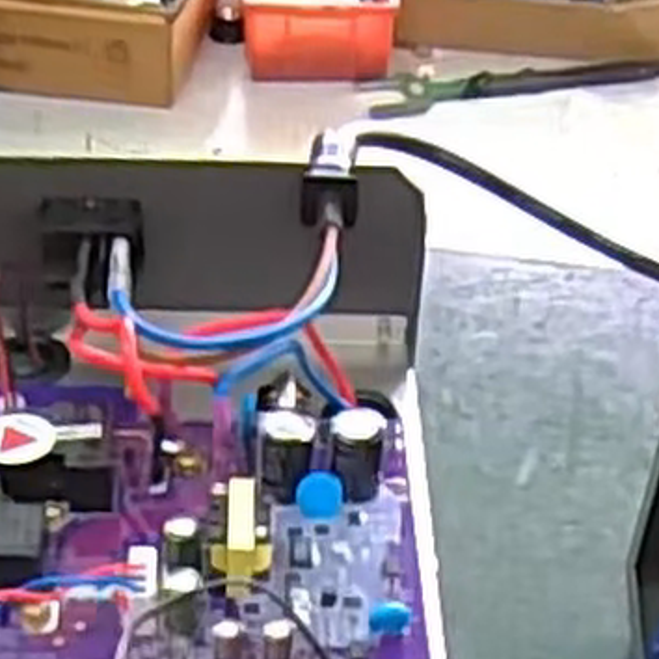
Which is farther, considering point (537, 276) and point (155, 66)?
point (155, 66)

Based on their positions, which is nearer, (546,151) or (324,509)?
(324,509)

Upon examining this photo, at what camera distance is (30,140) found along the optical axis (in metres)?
0.843

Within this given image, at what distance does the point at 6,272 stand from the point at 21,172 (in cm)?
3.2

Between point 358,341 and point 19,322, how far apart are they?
113 millimetres

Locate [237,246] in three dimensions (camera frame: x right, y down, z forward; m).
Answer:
(-0.029, -0.026, 0.449)

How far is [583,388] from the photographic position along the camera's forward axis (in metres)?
0.665

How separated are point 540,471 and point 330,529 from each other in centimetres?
24.6

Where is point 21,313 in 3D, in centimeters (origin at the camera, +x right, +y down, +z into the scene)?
(-10.0, -0.5, 45.9)

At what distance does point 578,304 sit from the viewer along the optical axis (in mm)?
716

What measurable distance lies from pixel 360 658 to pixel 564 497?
26.9 cm

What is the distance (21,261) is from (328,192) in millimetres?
100

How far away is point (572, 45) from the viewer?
36.04 inches

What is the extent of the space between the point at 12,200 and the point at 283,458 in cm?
12.6

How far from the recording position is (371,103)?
2.878ft

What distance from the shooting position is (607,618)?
55.4 cm

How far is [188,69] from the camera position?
35.18 inches

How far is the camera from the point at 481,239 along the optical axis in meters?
0.757

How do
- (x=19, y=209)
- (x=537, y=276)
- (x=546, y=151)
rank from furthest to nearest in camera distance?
(x=546, y=151) > (x=537, y=276) > (x=19, y=209)

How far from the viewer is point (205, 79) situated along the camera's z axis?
90.1 centimetres

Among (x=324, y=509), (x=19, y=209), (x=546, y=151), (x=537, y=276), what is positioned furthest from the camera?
(x=546, y=151)

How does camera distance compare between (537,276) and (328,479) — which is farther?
(537,276)

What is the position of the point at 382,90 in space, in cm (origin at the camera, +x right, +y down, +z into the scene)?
(3.4, -14.9, 88.8)
